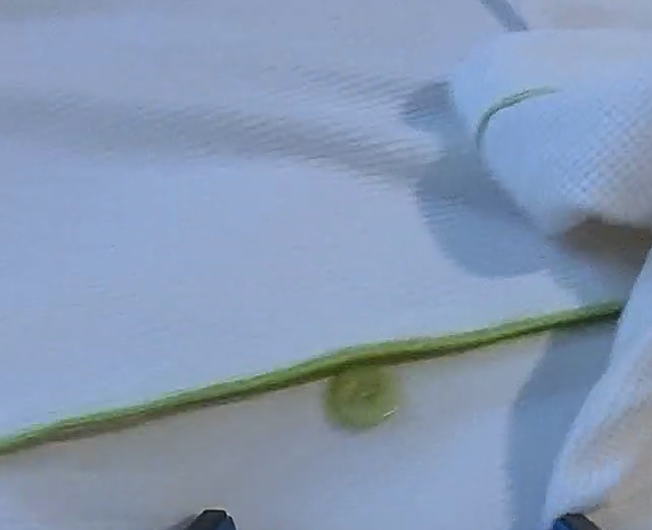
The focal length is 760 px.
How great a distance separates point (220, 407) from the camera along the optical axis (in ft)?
0.552

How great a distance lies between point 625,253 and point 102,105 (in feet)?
0.539

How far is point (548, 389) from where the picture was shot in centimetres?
17.4

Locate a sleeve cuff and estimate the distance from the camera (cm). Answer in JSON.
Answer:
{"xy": [577, 151], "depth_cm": 17.8}

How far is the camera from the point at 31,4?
10.93 inches

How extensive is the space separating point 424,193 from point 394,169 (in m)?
0.012

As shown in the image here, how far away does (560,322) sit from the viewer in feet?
0.599

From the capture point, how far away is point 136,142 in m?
0.229

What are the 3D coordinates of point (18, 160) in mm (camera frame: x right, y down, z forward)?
(-97, -36, 227)

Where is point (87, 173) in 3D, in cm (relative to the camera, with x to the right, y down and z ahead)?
(-7.2, -2.9, 22.2)

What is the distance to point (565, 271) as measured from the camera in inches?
7.52

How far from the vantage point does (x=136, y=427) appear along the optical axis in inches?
6.53

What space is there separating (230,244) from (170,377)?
45 millimetres

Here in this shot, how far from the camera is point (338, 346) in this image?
177 mm
